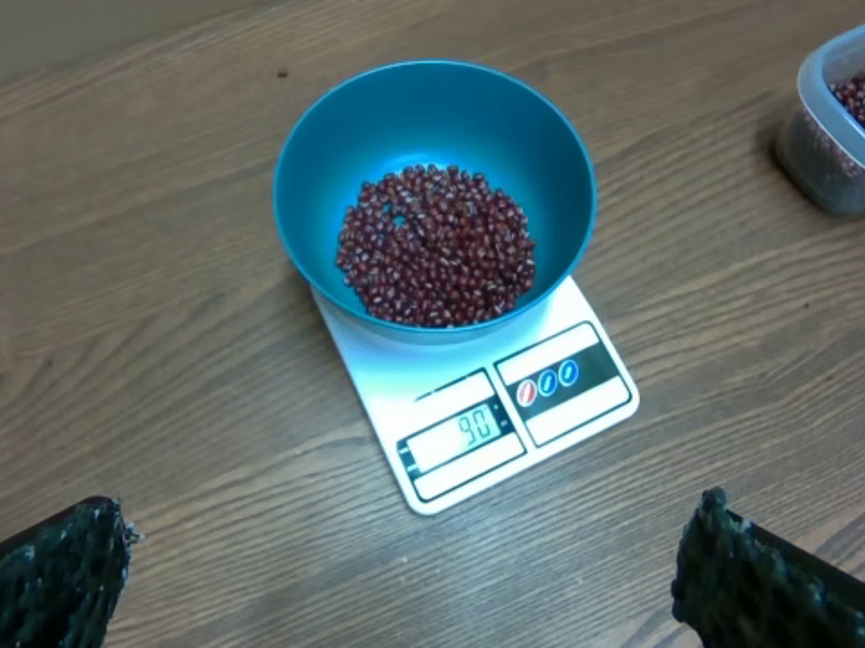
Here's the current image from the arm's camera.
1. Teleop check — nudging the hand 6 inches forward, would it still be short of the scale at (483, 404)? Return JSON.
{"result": true}
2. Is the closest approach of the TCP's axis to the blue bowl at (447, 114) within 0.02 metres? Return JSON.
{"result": false}
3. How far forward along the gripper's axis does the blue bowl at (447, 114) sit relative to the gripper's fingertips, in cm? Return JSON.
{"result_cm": 30.6}
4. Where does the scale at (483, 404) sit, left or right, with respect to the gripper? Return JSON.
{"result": "right"}
